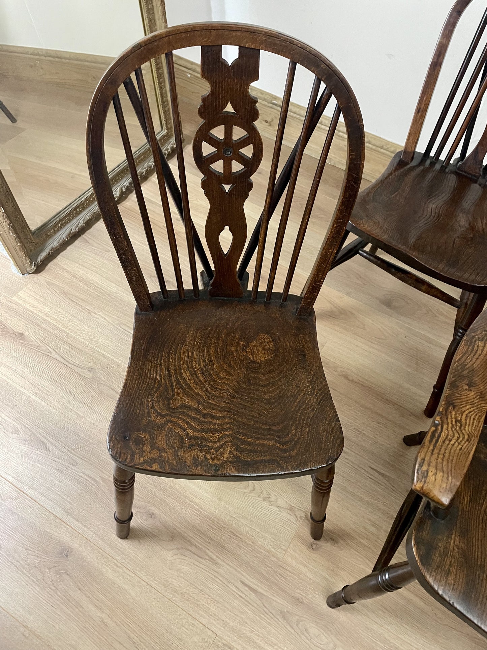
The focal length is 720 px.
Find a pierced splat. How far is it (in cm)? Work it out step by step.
Location: (228, 157)
Edge pixels: (220, 45), (224, 295)
Span in the image = sqrt((224 - 220)**2 + (295 - 45)**2) = 250 px
True span ~ 42.1 cm
Depth = focal length * true span / span in the image = 720 * 42.1 / 250 = 121.2 cm
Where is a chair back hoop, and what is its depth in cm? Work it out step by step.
Location: (226, 155)
Edge pixels: (211, 23), (239, 295)
Span in the image = sqrt((239 - 211)**2 + (295 - 23)**2) = 273 px
True span ~ 45.4 cm
Depth = focal length * true span / span in the image = 720 * 45.4 / 273 = 119.7 cm
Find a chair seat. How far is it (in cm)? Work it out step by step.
Location: (224, 393)
Edge pixels: (121, 391), (330, 395)
Span in the image = sqrt((330 - 121)**2 + (395 - 391)**2) = 209 px
True span ~ 36.5 cm
Depth = focal length * true span / span in the image = 720 * 36.5 / 209 = 125.7 cm
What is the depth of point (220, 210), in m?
1.276
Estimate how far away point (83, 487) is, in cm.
158.1
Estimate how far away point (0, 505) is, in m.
1.555
